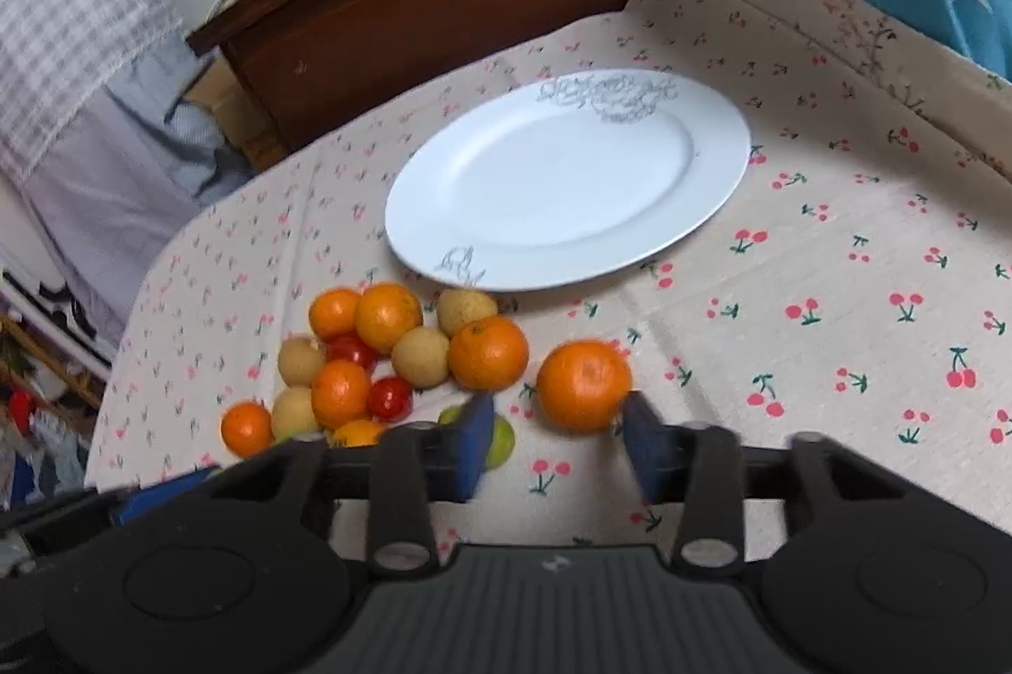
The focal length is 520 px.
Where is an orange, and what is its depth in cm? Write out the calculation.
Position in the image: (489, 353)
Endpoints: (450, 367), (527, 343)
Size in pixels = √((527 - 450)² + (367 - 343)²) = 81 px
Actual size ≈ 3.3 cm
Depth = focal length · actual size / size in pixels = 520 · 3.3 / 81 = 21.2 cm
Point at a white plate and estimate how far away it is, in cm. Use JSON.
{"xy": [567, 179], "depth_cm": 28.4}
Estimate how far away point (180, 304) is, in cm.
35.5
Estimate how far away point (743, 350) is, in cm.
18.6
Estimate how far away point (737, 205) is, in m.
0.23
